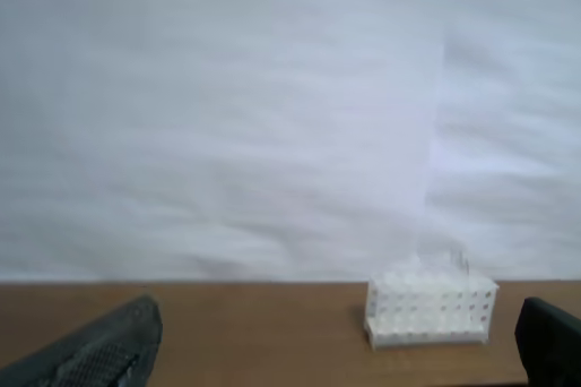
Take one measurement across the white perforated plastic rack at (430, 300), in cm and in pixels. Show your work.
True span ≈ 18.8 cm
Opposite edges: (368, 301), (495, 296)
Span in pixels = √((495 - 368)² + (301 - 296)²) = 127 px
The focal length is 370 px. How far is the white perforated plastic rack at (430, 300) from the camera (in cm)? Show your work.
Distance from the camera = focal length · true span / span in pixels = 370 · 18.8 / 127 = 54.8 cm
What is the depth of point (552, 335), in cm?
7.9
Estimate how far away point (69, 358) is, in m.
0.069
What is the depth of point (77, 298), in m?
0.563
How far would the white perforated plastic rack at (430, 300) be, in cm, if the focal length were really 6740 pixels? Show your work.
Distance from the camera = focal length · true span / span in pixels = 6740 · 18.8 / 127 = 997.7 cm
